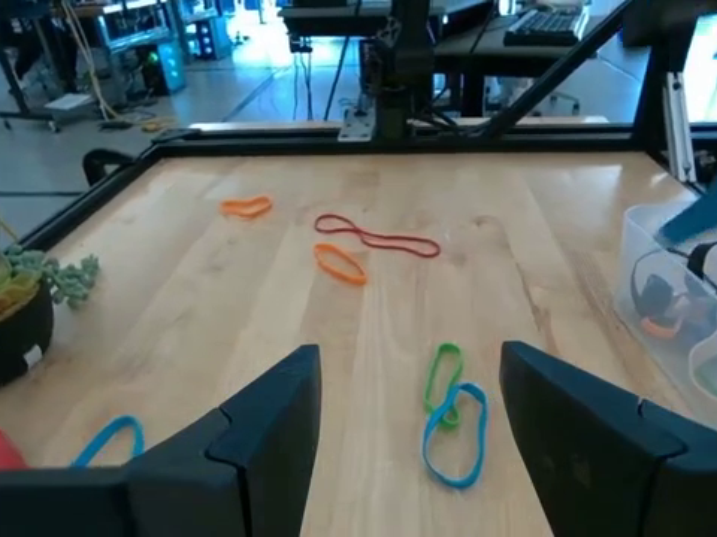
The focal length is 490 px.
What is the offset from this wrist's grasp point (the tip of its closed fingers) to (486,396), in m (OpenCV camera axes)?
(0.072, 0.064, 0.206)

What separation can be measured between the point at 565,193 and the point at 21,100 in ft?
14.69

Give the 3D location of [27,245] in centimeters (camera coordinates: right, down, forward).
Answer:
(-33.5, -2.3, 48.9)

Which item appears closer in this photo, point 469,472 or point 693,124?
point 469,472

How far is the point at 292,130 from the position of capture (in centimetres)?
78.3

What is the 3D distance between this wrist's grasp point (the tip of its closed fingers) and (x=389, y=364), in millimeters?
240

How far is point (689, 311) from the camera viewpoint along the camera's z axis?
293 millimetres

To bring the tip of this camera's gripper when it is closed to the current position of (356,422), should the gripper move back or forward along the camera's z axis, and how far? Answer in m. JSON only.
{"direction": "forward", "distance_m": 0.192}

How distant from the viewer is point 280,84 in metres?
4.38

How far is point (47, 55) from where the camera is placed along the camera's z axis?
3.74 m

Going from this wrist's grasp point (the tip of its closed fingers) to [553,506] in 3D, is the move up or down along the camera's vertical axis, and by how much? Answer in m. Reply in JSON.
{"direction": "down", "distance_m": 0.021}

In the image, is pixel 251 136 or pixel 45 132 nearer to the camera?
pixel 251 136

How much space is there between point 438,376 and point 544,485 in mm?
250

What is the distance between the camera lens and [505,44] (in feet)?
3.44

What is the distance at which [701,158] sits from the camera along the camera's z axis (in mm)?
678

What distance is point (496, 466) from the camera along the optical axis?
0.890ft

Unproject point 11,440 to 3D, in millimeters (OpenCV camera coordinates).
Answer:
(-217, 108, 300)

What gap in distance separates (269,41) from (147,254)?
5618mm

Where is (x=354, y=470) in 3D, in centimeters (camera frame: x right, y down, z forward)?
(-0.2, 11.5, 27.4)

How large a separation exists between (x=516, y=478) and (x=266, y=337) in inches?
7.97

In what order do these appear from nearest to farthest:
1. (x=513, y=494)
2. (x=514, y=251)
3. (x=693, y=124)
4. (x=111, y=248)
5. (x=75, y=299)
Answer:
1. (x=513, y=494)
2. (x=75, y=299)
3. (x=514, y=251)
4. (x=111, y=248)
5. (x=693, y=124)

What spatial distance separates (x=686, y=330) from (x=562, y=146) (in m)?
0.46

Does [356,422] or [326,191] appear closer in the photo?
[356,422]

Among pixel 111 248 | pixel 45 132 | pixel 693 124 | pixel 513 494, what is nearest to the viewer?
pixel 513 494

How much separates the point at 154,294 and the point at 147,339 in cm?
6.3

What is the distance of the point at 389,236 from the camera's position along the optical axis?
500mm

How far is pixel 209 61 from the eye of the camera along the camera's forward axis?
5.25 meters
